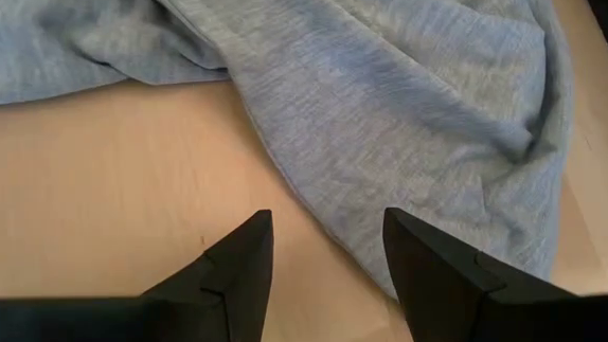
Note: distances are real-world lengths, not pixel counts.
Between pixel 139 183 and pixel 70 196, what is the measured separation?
0.023 meters

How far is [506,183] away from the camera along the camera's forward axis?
0.177 meters

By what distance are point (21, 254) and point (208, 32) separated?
0.327 feet

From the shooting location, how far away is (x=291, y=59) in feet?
0.497

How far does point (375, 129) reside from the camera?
0.545 ft

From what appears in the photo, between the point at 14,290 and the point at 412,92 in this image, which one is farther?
the point at 412,92

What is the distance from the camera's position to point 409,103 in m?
0.169

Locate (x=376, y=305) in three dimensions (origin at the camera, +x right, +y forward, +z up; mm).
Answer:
(30, 144, -56)

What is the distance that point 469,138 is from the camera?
18.0cm

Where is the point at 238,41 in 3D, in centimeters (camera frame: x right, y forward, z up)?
(-2.6, 13.7, 5.1)

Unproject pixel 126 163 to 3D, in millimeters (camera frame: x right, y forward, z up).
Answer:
(-66, 126, 3)

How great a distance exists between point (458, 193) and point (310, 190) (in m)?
0.078

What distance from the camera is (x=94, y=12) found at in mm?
122

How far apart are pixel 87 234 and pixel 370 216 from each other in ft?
0.362

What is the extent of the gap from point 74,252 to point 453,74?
0.616 feet

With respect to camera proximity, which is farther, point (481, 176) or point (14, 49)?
point (481, 176)

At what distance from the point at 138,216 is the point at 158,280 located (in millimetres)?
24

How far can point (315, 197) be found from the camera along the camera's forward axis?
0.147 metres

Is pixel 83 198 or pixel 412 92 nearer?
pixel 83 198

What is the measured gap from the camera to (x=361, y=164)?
15.9 cm

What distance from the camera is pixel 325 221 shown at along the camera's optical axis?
5.73 inches
